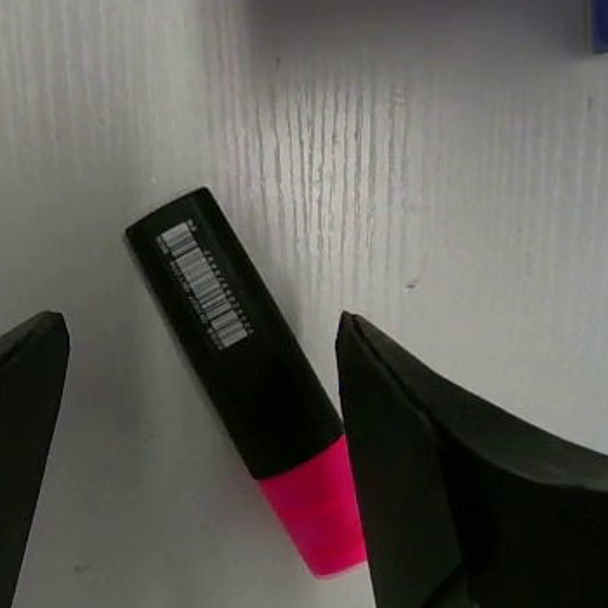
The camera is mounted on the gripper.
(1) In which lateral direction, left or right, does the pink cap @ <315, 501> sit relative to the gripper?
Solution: right
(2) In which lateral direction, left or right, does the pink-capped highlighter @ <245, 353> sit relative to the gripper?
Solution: right
